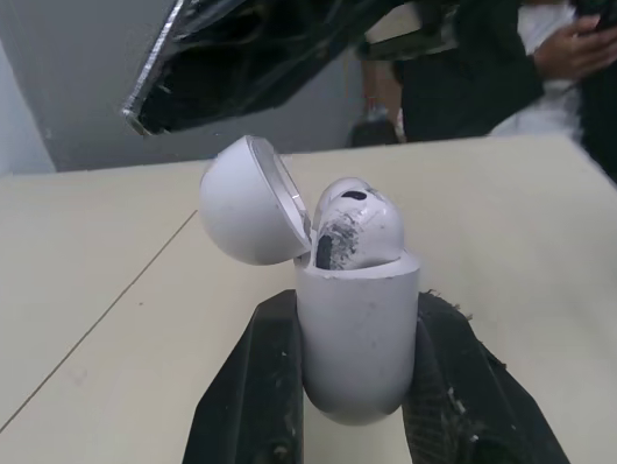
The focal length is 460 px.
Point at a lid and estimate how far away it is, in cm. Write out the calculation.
Pixel: (253, 210)
Edge pixels: (222, 152), (278, 262)
Span in the image = √((278 − 222)² + (262 − 152)²) = 123 px
True span ≈ 2.0 cm
Distance from the camera = focal length × true span ÷ span in the image = 460 × 2.0 ÷ 123 = 7.5 cm
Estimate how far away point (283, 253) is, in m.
0.074
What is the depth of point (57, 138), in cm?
74.5
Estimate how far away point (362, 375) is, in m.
0.072
